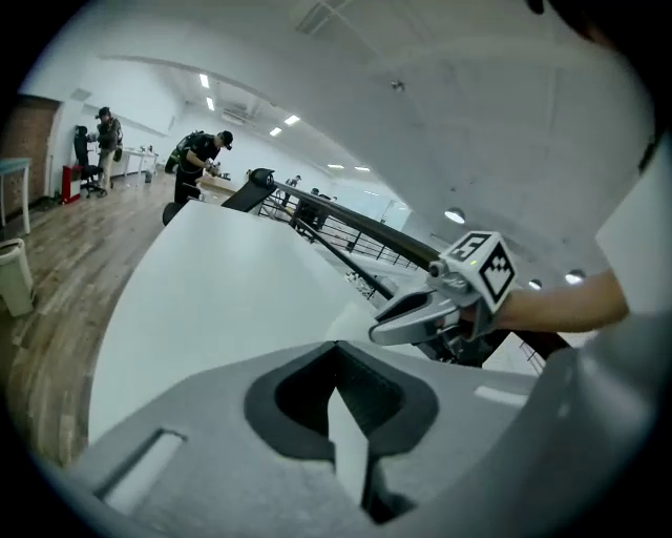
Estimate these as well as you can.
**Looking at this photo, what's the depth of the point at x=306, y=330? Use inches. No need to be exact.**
12 in

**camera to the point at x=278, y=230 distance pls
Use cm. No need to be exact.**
82 cm

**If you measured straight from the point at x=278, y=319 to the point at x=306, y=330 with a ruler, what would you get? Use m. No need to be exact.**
0.06 m

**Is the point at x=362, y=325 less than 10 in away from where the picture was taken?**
no

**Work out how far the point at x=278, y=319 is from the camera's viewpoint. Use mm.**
299 mm

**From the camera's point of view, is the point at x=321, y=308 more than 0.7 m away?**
no

